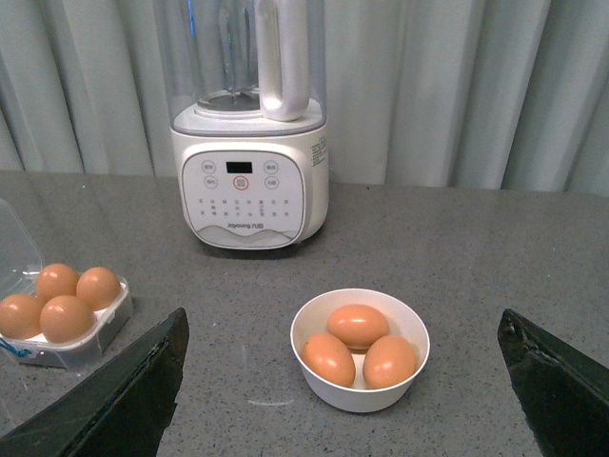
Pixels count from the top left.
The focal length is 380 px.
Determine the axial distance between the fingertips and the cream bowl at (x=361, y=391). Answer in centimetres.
11.1 cm
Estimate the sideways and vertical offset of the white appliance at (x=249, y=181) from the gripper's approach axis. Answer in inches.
left 2.9 in, down 3.9 in
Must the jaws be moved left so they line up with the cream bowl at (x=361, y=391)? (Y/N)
N
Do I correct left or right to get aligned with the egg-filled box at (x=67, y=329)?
left
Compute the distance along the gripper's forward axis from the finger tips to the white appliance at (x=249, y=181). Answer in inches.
13.3 in
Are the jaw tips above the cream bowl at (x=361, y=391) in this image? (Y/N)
Y
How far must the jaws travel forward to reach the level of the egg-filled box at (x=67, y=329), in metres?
0.174 m
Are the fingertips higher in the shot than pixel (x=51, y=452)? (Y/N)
Y
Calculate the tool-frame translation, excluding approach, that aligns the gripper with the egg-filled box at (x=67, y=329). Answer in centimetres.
left 22.4 cm, down 17.6 cm
